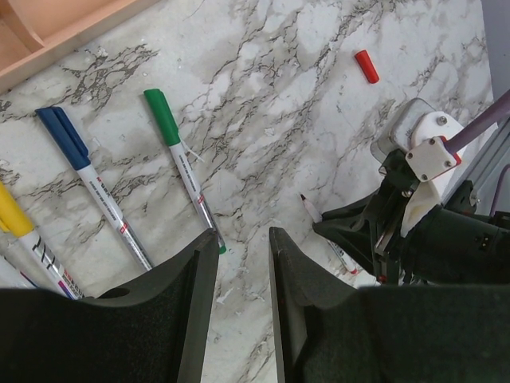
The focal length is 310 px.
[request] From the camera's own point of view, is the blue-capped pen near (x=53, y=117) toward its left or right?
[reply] left
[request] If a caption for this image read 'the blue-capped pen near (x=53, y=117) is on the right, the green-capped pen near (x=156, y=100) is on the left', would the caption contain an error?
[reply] yes
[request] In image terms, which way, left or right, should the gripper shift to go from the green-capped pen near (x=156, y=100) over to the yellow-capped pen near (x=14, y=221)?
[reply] left
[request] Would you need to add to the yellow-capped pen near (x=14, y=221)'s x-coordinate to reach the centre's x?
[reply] yes
